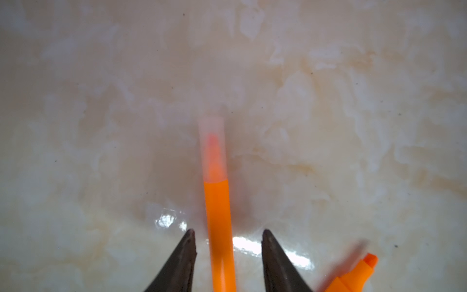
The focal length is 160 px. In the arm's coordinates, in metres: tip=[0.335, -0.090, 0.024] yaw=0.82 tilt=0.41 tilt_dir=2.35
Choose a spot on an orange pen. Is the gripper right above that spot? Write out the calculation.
Orange pen: pixel (218, 227)
Where the gripper would land: (225, 236)
Offset right in the image ~ -0.003 m
Offset up in the image ~ 0.005 m
Image right, in the arm's axes = (cos(yaw), sin(yaw)) = (cos(0.82), sin(0.82)) = (0.682, 0.731)
Image up, in the arm's axes = (-sin(yaw), cos(yaw)) = (-0.731, 0.682)
Move = offset right * image right + offset up * image up = -0.003 * (0.682, 0.731) + 0.005 * (-0.731, 0.682) = (-0.006, 0.001) m
New position = tip + move = (0.335, -0.090) + (-0.006, 0.001) = (0.329, -0.089) m
Length of the move = sqrt((-0.006)**2 + 0.001**2) = 0.006 m
Lined up (within 0.02 m)? 0.006 < 0.02, so yes
